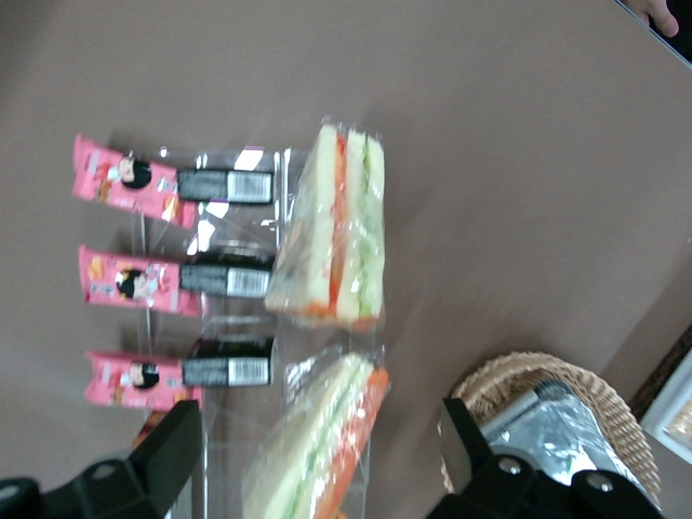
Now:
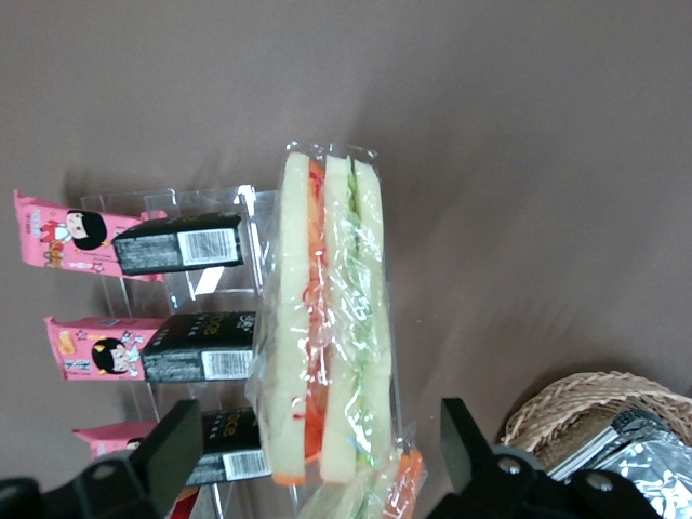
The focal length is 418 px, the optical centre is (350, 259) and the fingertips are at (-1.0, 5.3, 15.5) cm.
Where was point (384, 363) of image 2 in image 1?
[380, 258]
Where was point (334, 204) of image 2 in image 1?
[353, 160]
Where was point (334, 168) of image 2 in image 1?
[354, 138]
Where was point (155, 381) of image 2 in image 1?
[186, 290]
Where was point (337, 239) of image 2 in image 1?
[354, 180]
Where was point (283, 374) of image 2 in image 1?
[316, 249]
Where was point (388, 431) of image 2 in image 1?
[380, 300]
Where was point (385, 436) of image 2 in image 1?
[378, 302]
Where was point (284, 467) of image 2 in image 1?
[316, 297]
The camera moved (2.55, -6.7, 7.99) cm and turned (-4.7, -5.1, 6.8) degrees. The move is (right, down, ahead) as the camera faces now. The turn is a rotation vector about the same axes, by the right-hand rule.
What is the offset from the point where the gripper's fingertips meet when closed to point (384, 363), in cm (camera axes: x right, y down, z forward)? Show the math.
Same point in image 1: (380, 258)
Lens distortion: small
Corrected for the turn = (380, 258) rotated by (4.7, 5.1, -6.8) degrees = (415, 218)
Parallax in y = 218 - 363 = -145 px
Pixels from centre = 218 - 259 = -41 px
Depth = (focal length · move down - pixels from centre · move ahead) / parallax = (418 · (-6.7) - (-41) · 7.99) / (-145) = (-2800.6 - (-327.59)) / (-145) = -2473.01 / (-145) = 17.1 cm
Right of the camera = (x - centre x) · depth / focal length = (384 - 350) · 17.1 / 418 = 1.4 cm
Down from the camera = (y - centre y) · depth / focal length = (363 - 259) · 17.1 / 418 = 4.3 cm
Offset = (right, down, depth) - fingertips = (1.4, 4.3, 17.1) - (-1.0, 5.3, 15.5) = (2.4, -1.0, 1.6) cm
Would the fingertips close on that exact spot? no
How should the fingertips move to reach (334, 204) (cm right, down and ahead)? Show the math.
Same point in image 1: (353, 160)
Lens distortion: small
Corrected for the turn = (353, 160) rotated by (4.7, 5.1, -6.8) degrees = (377, 121)
Parallax in y = 121 - 204 = -83 px
Pixels from centre = 121 - 259 = -138 px
Depth = (focal length · move down - pixels from centre · move ahead) / parallax = (418 · (-6.7) - (-138) · 7.99) / (-83) = (-2800.6 - (-1102.62)) / (-83) = -1697.98 / (-83) = 20.5 cm
Right of the camera = (x - centre x) · depth / focal length = (334 - 350) · 20.5 / 418 = -0.8 cm
Down from the camera = (y - centre y) · depth / focal length = (204 - 259) · 20.5 / 418 = -2.7 cm
Offset = (right, down, depth) - fingertips = (-0.8, -2.7, 20.5) - (-1.0, 5.3, 15.5) = (0.2, -8.0, 5.0) cm
Would the fingertips close on that exact spot? no
